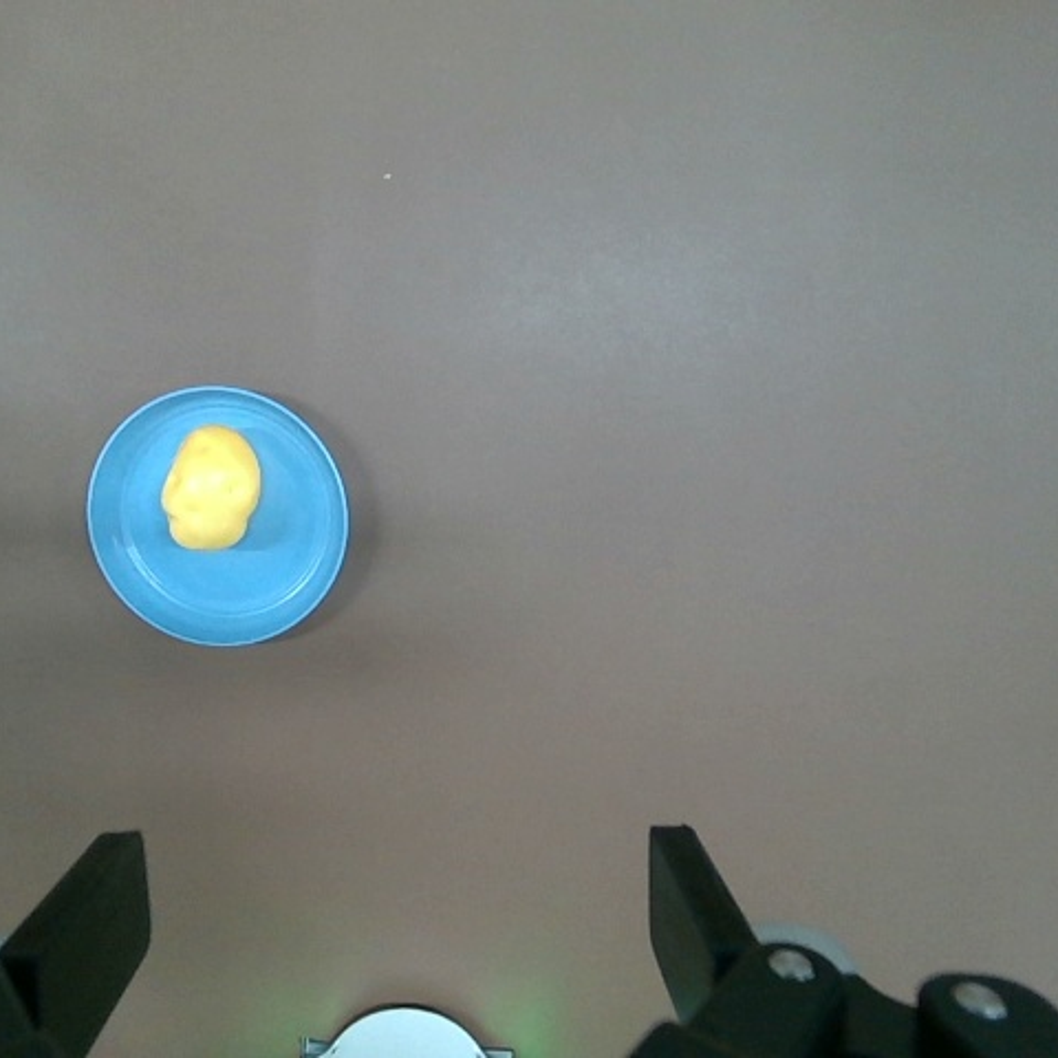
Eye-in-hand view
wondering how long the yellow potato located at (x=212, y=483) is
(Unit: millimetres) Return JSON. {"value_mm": 90}
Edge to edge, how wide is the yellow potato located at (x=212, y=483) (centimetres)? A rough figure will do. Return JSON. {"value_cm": 6}
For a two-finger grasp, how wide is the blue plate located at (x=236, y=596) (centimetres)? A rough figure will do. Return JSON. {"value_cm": 20}
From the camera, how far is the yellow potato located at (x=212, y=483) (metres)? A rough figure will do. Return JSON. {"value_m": 0.61}
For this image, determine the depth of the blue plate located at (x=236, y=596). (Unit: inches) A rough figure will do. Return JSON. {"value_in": 26}
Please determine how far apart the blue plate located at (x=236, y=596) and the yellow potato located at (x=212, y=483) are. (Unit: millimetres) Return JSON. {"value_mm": 103}
